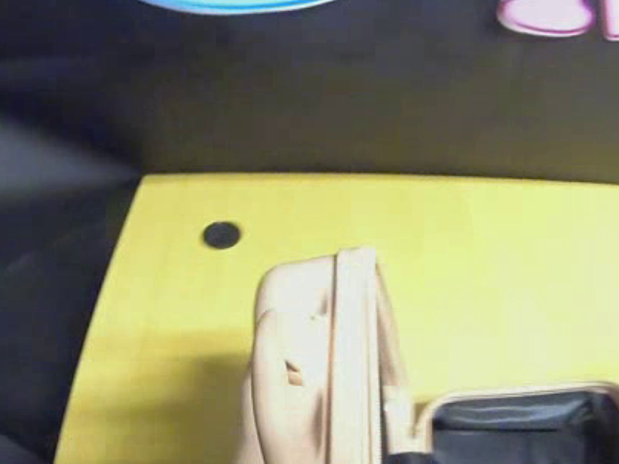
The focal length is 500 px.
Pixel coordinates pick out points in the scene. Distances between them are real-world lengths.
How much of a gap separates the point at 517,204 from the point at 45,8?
697 mm

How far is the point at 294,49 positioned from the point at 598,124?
42.6 centimetres

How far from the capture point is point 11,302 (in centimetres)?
65.1

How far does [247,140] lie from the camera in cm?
64.1

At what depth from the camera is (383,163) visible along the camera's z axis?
0.676 m

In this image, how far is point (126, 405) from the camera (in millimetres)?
437

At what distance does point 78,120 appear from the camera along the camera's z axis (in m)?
0.561

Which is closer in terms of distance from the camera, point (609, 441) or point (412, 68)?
point (609, 441)

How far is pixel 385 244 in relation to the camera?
25.48 inches

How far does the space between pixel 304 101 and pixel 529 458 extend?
0.494m

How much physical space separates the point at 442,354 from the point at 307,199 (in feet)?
1.043

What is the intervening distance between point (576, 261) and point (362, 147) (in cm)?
35.4

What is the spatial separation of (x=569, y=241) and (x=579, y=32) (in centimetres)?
35.1

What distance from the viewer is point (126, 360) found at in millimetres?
480

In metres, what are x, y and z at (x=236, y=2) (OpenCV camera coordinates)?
(-0.068, -0.247, 0.419)

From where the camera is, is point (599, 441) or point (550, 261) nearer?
point (599, 441)

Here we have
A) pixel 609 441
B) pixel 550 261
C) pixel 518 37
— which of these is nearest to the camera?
pixel 609 441

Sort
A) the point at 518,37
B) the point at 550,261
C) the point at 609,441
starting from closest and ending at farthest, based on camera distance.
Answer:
the point at 609,441, the point at 518,37, the point at 550,261

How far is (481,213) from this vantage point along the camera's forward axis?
70.1 centimetres

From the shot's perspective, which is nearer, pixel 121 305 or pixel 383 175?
pixel 121 305

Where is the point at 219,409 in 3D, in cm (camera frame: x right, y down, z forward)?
(-8.7, 19.2, 44.2)

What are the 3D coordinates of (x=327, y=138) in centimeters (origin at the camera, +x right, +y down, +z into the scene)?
(2.2, -13.6, 62.7)

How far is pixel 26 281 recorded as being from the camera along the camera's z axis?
67.4 cm
